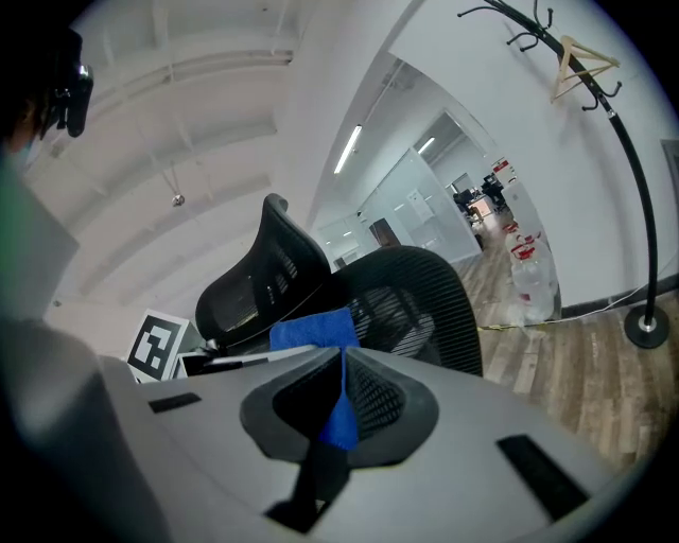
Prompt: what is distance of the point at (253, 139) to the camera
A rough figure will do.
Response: 2.0 m

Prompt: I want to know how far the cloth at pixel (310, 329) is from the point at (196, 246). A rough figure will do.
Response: 4.9 m

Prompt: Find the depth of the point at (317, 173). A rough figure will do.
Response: 1.9 m

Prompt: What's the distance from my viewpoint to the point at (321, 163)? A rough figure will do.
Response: 1.7 m

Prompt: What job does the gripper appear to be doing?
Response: Handling a blue cloth

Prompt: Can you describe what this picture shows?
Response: It is a wide-angle view from a gripper in an office, with black mesh-backed chairs, a blue cloth, a coat stand and a wood-look floor.

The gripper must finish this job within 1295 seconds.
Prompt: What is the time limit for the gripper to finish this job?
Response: 1295 seconds

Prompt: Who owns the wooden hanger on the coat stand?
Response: The photo can't show who owns the hanger.

